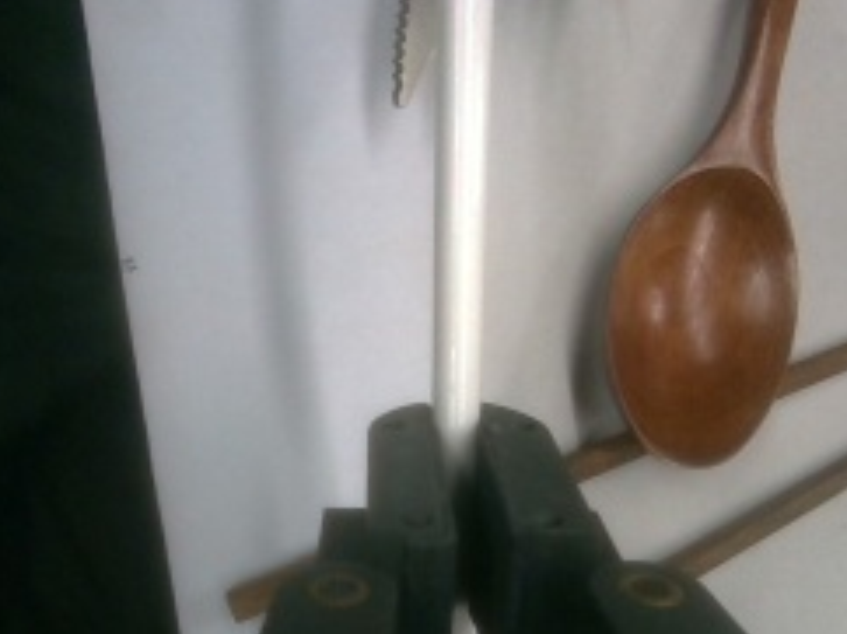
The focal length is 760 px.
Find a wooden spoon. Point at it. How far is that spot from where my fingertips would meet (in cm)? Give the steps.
Where the fingertips would meet: at (443, 471), depth ≈ 11.2 cm
Wooden spoon: at (705, 309), depth ≈ 15.0 cm
Forward = object depth − fingertip depth = 15.0 − 11.2 = 3.8 cm
Right of the fingertips ≈ 5.5 cm
Down from the fingertips ≈ -2.9 cm
Total distance = √(forward² + right² + down²) = √(3.8² + 5.5² + (-2.9)²) = 7.3 cm
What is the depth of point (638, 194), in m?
0.17
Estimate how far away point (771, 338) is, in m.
0.15
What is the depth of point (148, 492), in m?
0.16
